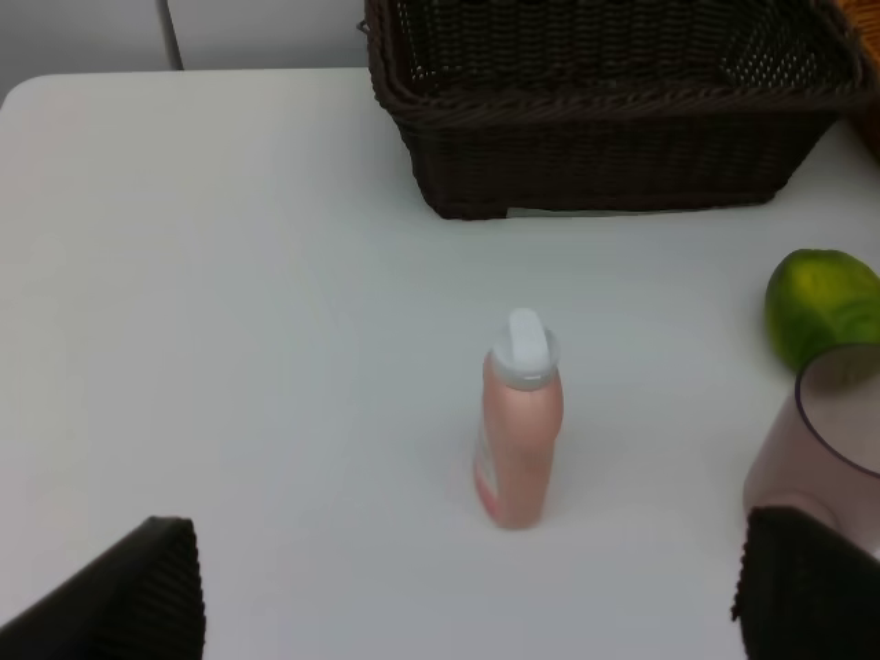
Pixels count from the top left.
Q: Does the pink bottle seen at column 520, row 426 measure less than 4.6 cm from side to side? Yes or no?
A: yes
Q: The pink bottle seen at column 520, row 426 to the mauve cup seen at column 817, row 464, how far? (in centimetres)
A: 12 cm
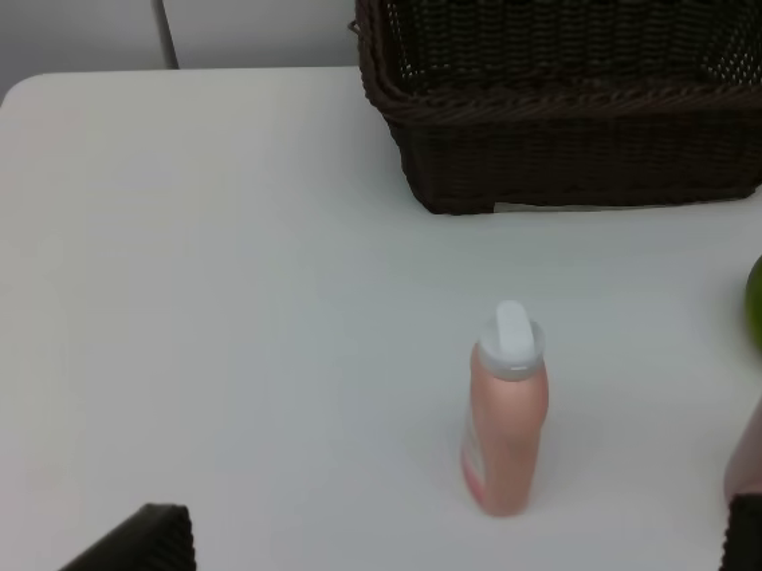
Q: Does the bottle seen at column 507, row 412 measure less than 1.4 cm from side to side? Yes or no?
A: no
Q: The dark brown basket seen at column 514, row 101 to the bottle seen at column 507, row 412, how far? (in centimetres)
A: 20 cm
